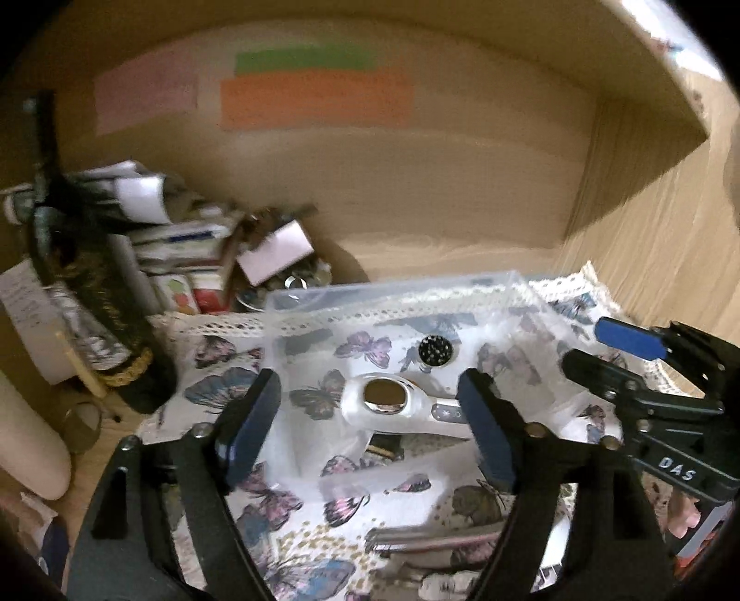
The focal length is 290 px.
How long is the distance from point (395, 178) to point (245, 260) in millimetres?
192

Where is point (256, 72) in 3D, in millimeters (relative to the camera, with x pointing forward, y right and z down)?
(202, -115, -229)

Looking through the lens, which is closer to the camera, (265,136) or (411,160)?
(265,136)

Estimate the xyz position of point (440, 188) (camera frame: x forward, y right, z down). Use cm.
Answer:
(33.1, 8.9, -13.8)

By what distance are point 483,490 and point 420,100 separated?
14.94 inches

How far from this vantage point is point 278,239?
25.6 cm

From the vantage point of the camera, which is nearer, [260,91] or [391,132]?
[260,91]

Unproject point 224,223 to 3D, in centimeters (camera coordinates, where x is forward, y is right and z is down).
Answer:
(21.4, -12.4, -6.3)

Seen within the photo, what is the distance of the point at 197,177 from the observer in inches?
10.05

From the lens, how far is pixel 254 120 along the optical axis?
0.24 meters

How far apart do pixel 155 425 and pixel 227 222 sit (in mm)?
195

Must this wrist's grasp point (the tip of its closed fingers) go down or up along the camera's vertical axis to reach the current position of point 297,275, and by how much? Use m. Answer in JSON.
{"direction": "up", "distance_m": 0.059}

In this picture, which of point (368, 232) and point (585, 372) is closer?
point (585, 372)

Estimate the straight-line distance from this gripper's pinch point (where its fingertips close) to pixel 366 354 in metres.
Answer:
0.15

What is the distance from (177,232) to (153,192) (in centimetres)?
5.0

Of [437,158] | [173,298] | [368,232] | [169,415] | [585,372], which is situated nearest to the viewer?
[585,372]

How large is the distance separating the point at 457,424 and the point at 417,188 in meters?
0.27

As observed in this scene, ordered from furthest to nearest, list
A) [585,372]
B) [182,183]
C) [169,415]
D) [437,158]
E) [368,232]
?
[368,232], [437,158], [182,183], [169,415], [585,372]

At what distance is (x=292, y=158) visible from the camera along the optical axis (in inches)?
10.79

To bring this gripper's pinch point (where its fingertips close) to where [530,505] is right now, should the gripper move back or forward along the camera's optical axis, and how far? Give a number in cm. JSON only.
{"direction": "back", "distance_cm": 8.8}

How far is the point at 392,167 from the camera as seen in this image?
0.996ft

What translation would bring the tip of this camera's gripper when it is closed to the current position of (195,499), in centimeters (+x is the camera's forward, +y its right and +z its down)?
(-8.6, -4.1, 1.3)

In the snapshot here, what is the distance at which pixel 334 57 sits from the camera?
0.21 metres

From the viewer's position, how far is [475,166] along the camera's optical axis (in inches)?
12.56

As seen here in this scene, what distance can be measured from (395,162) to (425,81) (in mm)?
105

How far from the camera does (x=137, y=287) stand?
181mm

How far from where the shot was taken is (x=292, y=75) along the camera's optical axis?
0.704 ft
